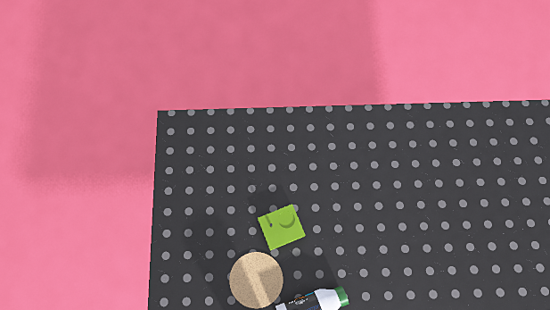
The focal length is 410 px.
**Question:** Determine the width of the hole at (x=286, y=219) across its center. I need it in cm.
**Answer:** 2.9

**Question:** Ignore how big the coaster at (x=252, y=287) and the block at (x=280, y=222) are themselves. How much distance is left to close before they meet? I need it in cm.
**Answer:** 0.8

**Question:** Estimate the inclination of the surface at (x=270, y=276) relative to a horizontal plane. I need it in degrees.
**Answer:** 0

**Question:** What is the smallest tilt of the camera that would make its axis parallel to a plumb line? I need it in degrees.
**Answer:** 15

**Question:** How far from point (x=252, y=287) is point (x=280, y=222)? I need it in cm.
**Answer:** 11.7

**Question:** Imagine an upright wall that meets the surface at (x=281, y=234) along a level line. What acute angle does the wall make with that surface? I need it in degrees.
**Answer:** 90

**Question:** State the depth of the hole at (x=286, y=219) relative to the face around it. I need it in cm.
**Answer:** 0.3

